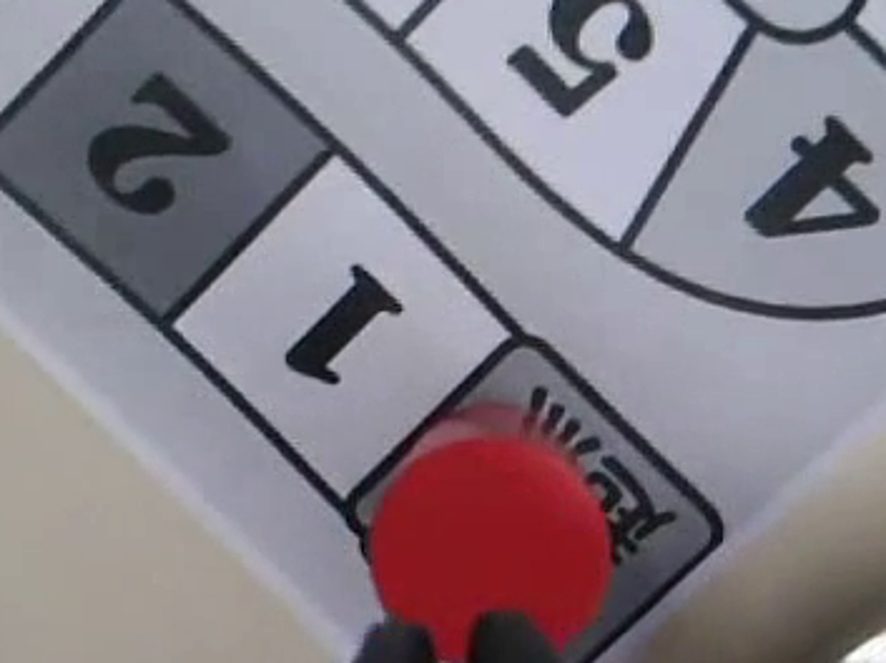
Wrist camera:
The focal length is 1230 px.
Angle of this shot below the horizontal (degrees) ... 88 degrees
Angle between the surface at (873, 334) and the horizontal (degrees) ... 0 degrees
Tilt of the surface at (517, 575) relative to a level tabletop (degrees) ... 0 degrees
